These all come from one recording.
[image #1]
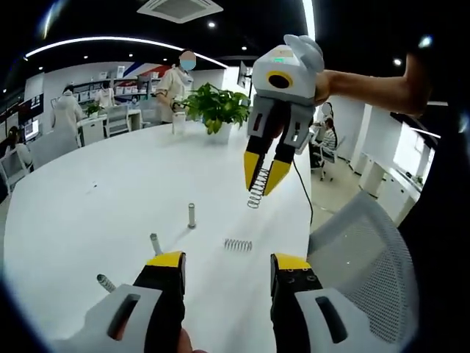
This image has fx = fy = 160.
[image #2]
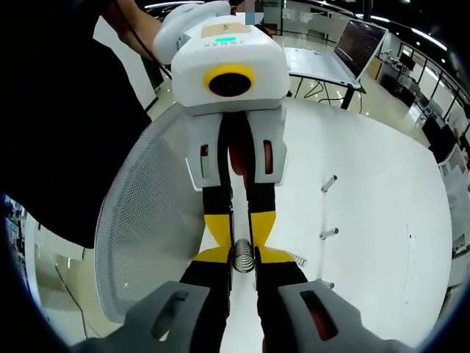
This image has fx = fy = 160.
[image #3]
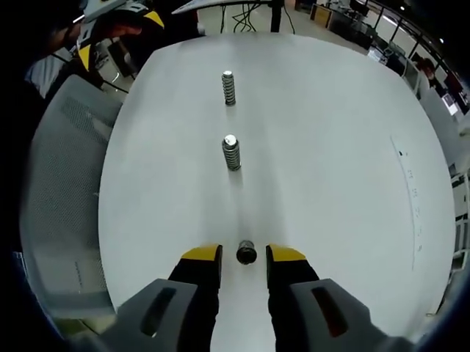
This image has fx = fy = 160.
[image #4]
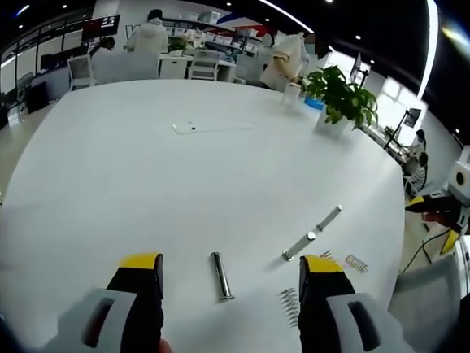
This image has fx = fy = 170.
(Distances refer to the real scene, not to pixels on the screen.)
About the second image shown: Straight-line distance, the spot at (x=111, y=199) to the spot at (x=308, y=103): 2 feet.
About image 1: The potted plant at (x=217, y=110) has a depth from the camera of 2 feet.
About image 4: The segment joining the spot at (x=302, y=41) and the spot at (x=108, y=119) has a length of 5 feet.
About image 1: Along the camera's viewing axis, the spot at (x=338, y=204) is 6 feet out.
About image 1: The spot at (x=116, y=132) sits 7 feet from the camera.
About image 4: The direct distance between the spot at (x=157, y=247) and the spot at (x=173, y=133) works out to 1 foot.
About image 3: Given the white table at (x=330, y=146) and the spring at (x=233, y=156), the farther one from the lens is the white table.
